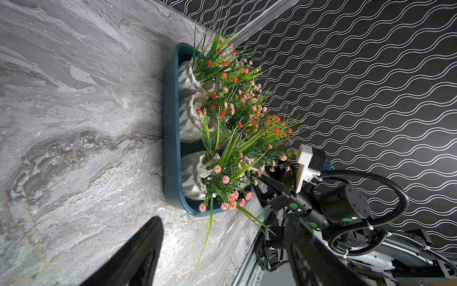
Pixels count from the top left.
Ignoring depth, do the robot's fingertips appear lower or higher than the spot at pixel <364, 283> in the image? higher
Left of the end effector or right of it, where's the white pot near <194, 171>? left
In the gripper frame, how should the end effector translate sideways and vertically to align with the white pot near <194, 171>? 2.2 inches left; 3.8 inches down
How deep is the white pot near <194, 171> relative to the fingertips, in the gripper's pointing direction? 6.6 inches
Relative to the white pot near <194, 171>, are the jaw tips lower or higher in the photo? lower
